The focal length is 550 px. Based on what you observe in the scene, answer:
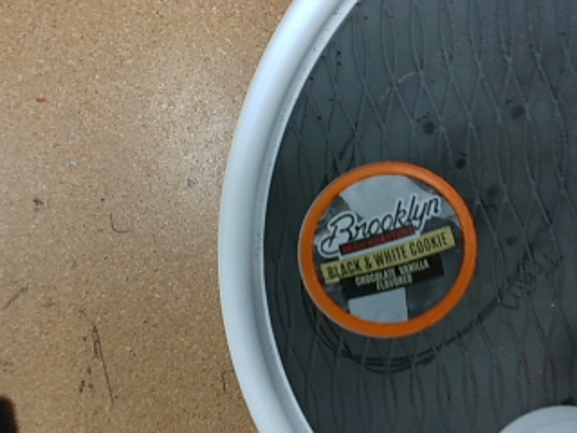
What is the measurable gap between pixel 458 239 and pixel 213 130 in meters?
0.25

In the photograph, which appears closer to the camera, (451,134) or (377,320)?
(377,320)

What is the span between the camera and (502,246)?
0.659 ft

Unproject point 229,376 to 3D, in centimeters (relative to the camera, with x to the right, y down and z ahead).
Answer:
(-4.9, 11.7, 40.2)

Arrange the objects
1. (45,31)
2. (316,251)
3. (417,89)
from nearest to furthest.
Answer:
1. (316,251)
2. (417,89)
3. (45,31)

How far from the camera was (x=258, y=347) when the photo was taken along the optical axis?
20.3 cm

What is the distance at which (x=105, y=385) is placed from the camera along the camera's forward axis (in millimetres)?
408

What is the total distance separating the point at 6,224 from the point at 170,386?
164 millimetres

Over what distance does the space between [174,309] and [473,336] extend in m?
0.24

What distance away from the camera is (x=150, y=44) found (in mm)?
367

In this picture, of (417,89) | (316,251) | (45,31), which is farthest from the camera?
(45,31)

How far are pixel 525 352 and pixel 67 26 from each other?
33.7cm

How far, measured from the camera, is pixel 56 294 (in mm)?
399

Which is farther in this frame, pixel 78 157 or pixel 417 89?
pixel 78 157

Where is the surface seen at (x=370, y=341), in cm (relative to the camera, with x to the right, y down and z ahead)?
(2.7, 4.8, 20.8)

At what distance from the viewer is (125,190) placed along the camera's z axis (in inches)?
15.10

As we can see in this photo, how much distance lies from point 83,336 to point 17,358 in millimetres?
54

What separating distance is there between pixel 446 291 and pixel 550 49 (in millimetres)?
95

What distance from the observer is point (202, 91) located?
370 mm

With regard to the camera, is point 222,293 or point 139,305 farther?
point 139,305

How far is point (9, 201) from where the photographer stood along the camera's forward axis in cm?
39.0

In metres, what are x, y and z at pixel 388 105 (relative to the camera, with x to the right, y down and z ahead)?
(0.032, -0.039, 0.195)

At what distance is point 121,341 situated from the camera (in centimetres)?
40.2
